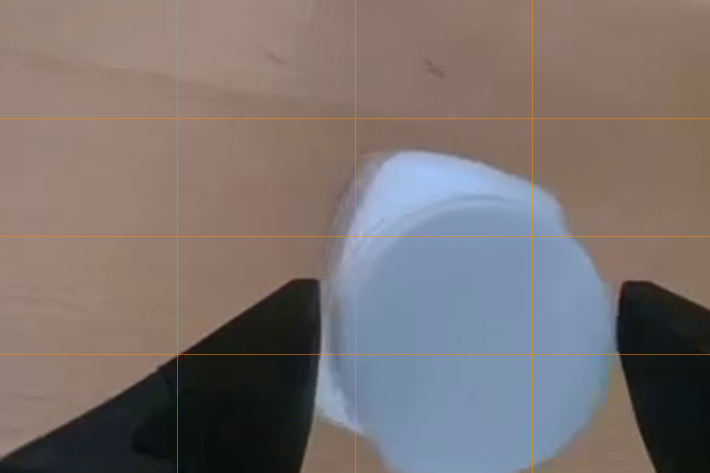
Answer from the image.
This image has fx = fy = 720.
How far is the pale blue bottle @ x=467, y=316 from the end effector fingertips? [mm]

12

